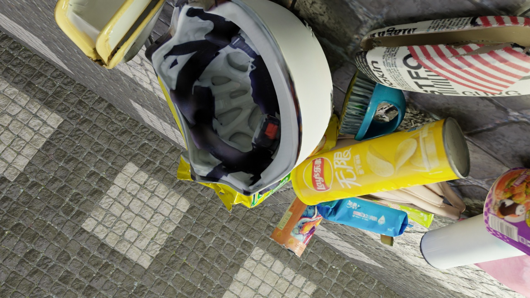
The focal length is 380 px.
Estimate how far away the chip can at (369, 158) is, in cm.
48.1
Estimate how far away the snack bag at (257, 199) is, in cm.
61.0
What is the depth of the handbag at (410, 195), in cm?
62.5
